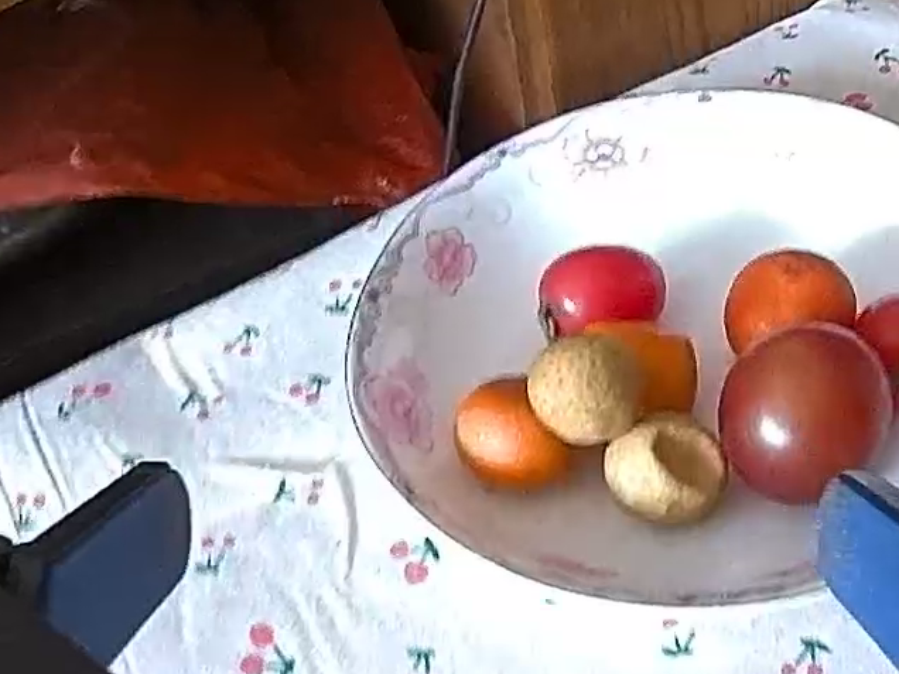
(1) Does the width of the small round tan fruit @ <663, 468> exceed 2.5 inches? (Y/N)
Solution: N.
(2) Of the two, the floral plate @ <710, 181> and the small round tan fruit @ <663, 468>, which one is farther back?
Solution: The floral plate.
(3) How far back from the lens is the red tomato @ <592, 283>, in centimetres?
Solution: About 27.2 centimetres.
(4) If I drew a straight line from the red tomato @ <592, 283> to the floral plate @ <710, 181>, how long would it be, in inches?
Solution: About 2.7 inches.
